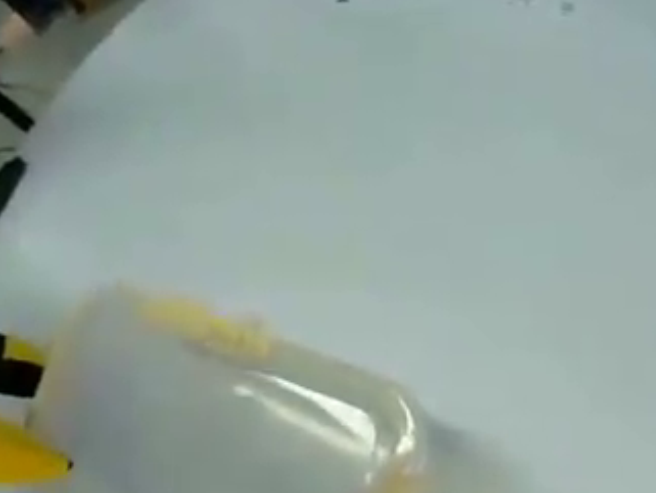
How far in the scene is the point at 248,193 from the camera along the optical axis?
292 mm

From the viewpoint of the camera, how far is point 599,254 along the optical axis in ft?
0.632

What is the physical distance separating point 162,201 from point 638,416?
34.1 cm

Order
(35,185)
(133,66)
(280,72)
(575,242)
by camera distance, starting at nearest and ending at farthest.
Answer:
(575,242) < (280,72) < (35,185) < (133,66)

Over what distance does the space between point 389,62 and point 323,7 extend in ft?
0.485

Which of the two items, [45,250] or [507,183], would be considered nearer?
[507,183]

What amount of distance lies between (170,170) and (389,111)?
0.593ft

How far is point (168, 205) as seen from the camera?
31.9 cm

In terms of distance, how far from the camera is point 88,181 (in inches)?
15.54

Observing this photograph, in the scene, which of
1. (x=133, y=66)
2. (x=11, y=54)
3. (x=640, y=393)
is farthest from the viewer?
(x=11, y=54)

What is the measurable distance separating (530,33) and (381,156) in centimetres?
17.9

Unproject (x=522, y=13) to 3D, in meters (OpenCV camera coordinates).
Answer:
(0.165, -0.212, 0.312)

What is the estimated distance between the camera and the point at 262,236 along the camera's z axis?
0.268m

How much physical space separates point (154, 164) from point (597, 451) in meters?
0.377

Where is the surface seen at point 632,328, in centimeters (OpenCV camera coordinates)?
(14.7, 3.1, 16.9)

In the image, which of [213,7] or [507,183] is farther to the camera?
[213,7]

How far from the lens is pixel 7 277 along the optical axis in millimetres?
382

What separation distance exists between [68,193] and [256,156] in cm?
24.0

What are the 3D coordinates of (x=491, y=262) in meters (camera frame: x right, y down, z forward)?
(0.083, 0.006, 0.210)

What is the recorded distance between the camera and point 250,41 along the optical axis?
0.414 metres

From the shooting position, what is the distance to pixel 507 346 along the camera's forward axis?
0.611 feet

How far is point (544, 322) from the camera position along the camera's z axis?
0.611ft

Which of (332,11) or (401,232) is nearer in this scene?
(401,232)
